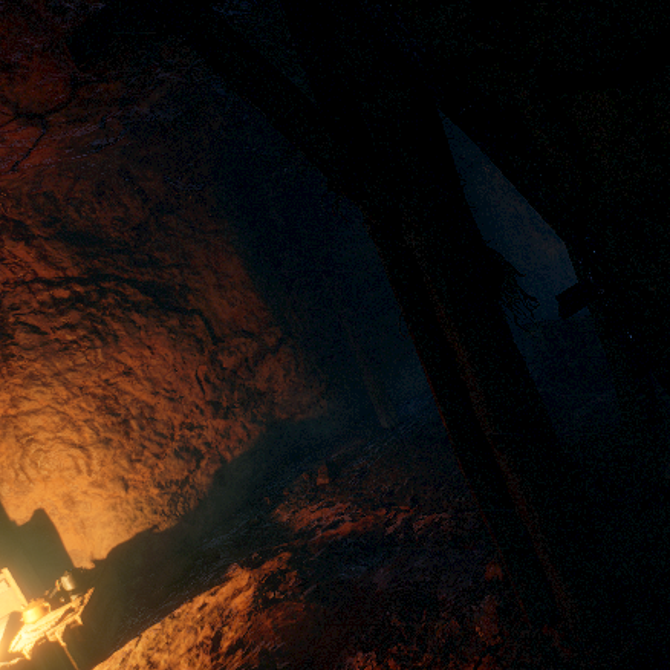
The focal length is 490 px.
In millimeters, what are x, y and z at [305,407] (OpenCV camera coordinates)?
(-444, 1147, 7721)

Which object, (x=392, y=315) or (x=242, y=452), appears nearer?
(x=242, y=452)

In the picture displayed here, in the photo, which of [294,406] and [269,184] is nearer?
[269,184]

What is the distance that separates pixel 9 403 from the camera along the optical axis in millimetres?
5814

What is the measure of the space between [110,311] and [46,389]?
114 cm

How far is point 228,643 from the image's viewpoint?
13.1 feet

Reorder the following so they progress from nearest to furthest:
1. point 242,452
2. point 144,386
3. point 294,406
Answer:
point 144,386 → point 242,452 → point 294,406

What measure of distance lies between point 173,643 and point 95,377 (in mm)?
3226

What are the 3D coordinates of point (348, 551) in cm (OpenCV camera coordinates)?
(14, 209, 468)

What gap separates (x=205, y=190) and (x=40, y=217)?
1801mm

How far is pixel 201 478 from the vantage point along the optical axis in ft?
22.0

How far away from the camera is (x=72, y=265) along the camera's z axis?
597cm

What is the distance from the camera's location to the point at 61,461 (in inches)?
234

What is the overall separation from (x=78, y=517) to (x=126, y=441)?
1.00 metres

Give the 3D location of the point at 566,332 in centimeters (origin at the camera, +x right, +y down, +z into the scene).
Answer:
(288, -2, 586)

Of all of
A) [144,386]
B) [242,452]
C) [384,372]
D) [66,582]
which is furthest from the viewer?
[384,372]

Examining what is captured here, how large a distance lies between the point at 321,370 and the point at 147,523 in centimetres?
315

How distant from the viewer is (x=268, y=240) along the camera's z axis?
7174 mm

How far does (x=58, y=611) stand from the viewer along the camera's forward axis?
15.6 feet

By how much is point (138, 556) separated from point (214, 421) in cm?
187

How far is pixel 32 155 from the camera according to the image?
180 inches

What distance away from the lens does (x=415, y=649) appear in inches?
127

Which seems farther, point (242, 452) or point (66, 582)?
point (242, 452)
